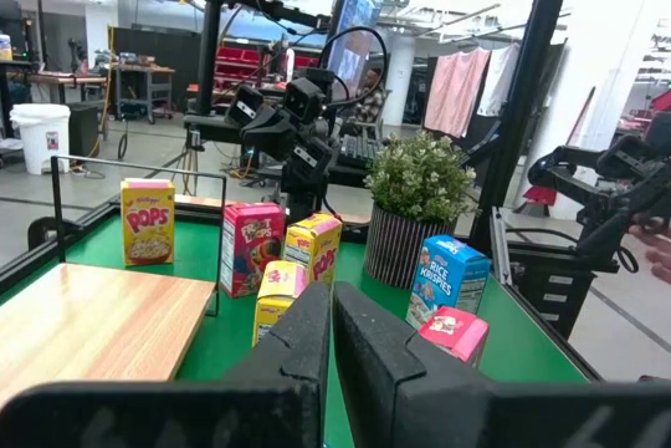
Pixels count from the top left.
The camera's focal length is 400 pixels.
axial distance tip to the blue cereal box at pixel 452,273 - 31.9cm
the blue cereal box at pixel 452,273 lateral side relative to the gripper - right
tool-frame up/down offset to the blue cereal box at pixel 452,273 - down by 15.0cm
